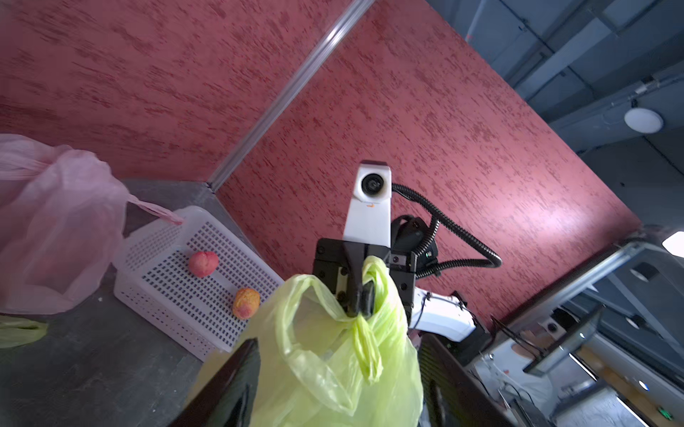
How far across, left or right, is the pink bag at pixel (x=62, y=196) from the jaws (m)?
0.377 to the left

Along the gripper's pointing direction, would the pink bag at pixel (x=62, y=196) lie beyond a 0.1 m advance? Write 1 for yes and 0 for no.
1

